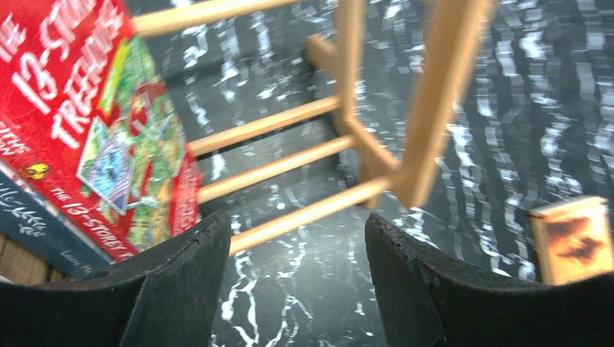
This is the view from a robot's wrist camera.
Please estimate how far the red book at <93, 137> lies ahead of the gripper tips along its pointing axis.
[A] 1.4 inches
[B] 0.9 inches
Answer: [B]
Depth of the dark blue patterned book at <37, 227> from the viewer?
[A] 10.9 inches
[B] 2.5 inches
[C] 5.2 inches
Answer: [C]
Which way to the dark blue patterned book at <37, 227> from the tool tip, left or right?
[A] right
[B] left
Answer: [B]
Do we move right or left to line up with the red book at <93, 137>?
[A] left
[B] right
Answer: [A]
